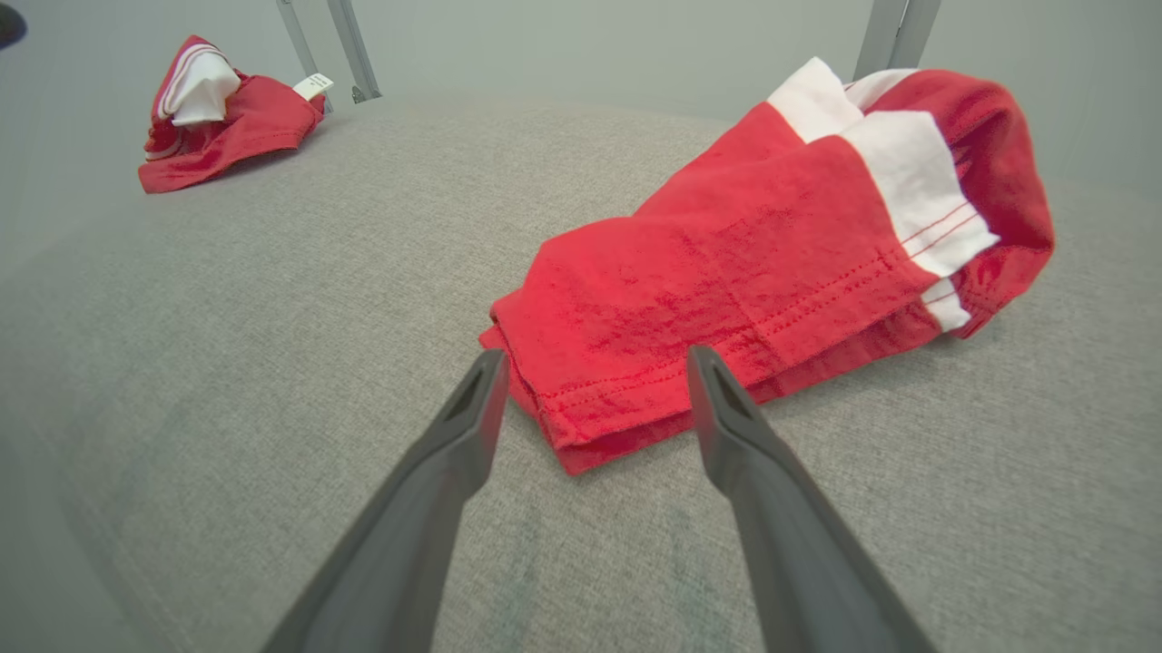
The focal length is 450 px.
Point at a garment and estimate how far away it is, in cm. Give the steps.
Position in the image: (845, 237)
Endpoints: (481, 342), (1030, 148)
Size in the image = √((1030 - 481)² + (342 - 148)²) = 582 px
Real size ≈ 20.5 cm
Depth = focal length × real size / size in the image = 450 × 20.5 / 582 = 15.9 cm
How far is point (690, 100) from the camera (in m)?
0.699
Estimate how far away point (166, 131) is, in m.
0.372
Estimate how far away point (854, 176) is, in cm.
14.7
